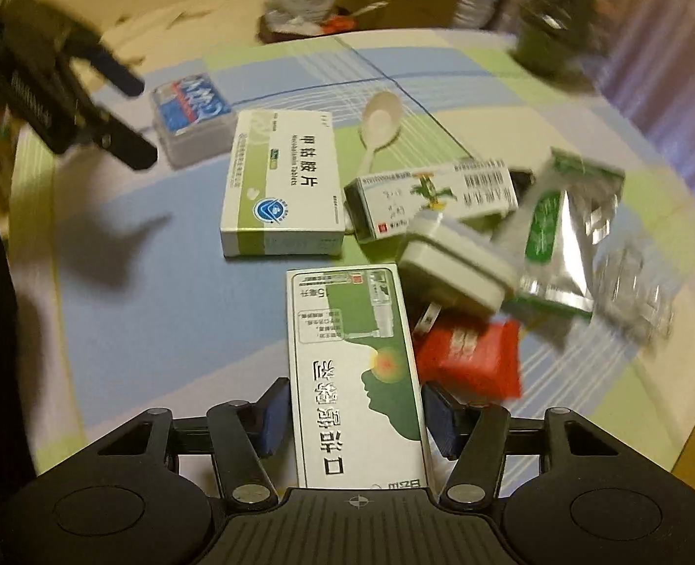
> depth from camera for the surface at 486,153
0.306 m
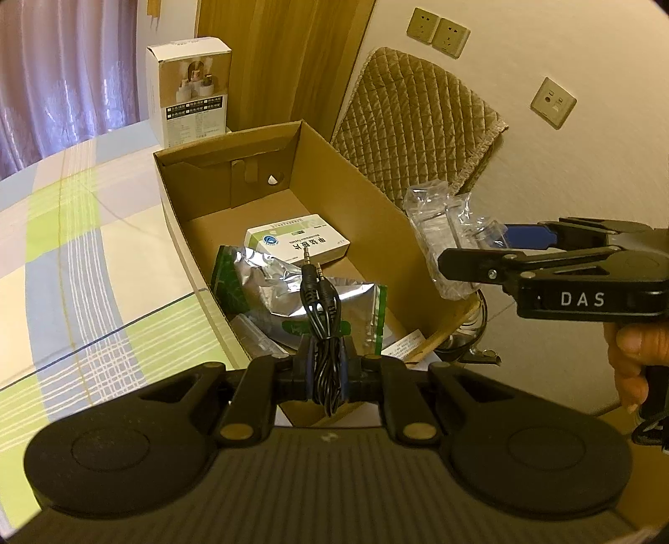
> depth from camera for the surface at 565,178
0.527 m
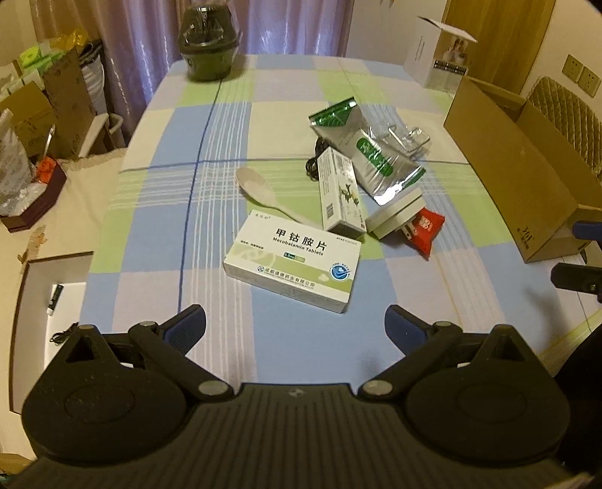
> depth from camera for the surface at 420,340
0.098 m
